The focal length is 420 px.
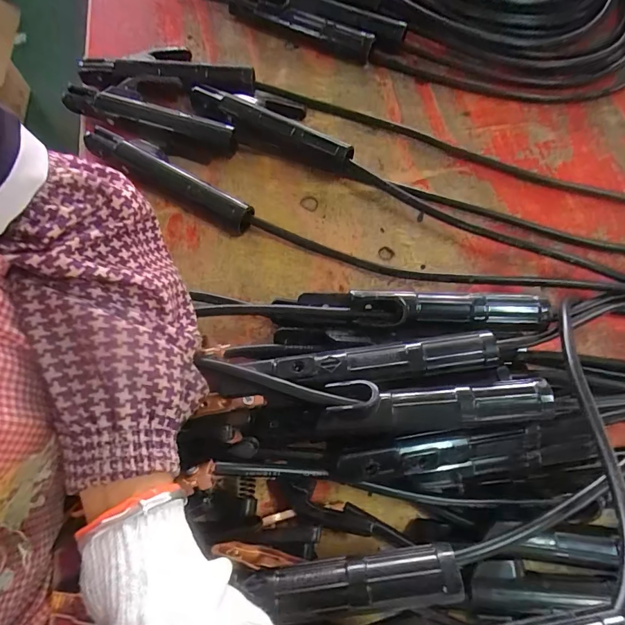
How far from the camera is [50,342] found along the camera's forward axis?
0.733 ft

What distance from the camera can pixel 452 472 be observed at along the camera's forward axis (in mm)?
302

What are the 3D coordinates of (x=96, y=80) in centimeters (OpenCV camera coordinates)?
(-25.0, -26.9, 48.4)

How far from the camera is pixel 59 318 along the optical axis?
8.95 inches

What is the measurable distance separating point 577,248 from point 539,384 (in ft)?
0.683

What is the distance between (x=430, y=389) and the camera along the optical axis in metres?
0.280

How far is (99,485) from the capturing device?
215 millimetres

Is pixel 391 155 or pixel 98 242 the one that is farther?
pixel 391 155

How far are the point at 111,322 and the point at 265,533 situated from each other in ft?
0.554

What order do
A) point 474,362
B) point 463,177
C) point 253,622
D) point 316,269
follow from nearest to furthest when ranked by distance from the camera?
1. point 253,622
2. point 474,362
3. point 316,269
4. point 463,177

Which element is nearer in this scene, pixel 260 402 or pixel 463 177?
pixel 260 402

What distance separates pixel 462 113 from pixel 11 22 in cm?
169.3

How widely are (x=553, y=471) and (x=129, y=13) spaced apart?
2.409 feet

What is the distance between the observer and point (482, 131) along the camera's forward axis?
474 mm

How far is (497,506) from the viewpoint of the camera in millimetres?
302

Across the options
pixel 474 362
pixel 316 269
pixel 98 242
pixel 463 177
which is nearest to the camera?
pixel 98 242

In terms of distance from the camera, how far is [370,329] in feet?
1.046

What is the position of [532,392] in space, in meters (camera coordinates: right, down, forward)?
(0.143, 0.052, 0.273)

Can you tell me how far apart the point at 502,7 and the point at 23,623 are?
0.810m

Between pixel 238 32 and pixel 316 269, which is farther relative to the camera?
pixel 238 32

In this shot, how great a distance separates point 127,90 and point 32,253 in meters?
0.334

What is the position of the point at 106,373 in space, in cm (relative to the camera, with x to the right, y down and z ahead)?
(-10.8, 3.2, 21.9)

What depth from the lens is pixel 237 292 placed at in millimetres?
396
